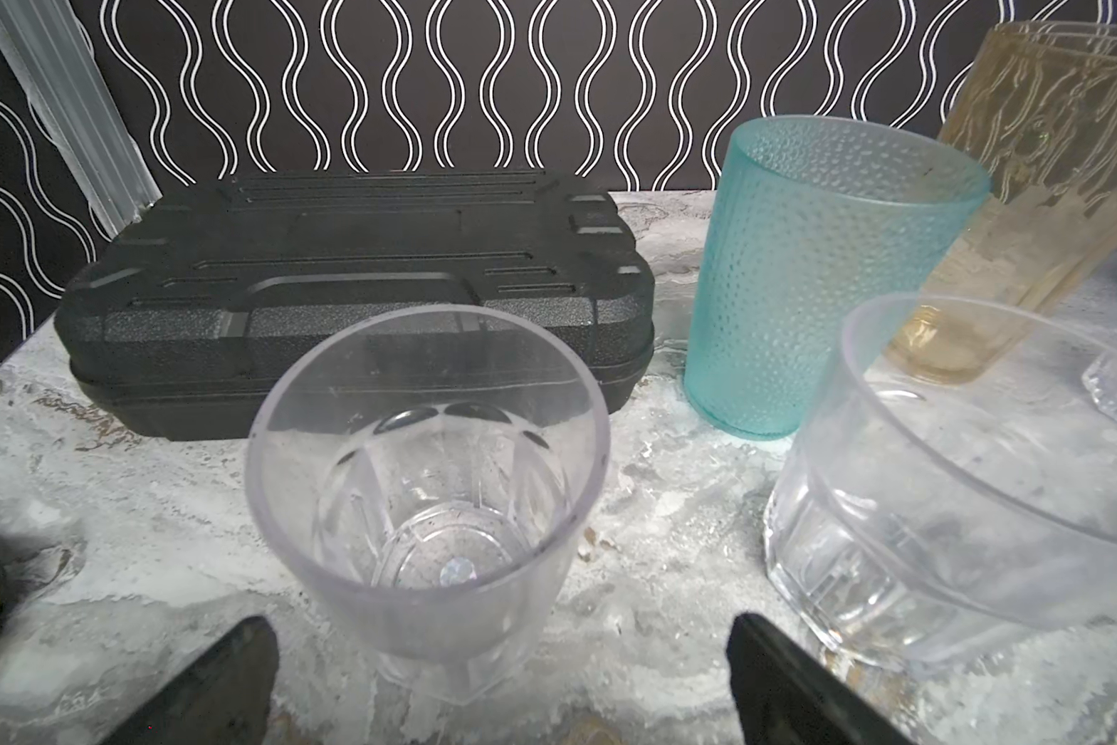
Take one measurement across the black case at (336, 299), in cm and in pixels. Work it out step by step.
Real size ~ 23.3 cm
Edges: (55, 320), (652, 277)
Size in the image = sqrt((652 - 55)**2 + (320 - 277)**2) = 599 px
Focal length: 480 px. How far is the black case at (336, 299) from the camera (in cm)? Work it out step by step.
Distance from the camera = focal length * real size / size in the image = 480 * 23.3 / 599 = 18.7 cm
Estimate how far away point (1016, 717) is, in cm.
14.8
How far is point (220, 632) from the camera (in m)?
0.163
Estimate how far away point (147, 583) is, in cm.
17.4
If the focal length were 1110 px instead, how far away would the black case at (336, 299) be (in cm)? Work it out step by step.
Distance from the camera = focal length * real size / size in the image = 1110 * 23.3 / 599 = 43.2 cm
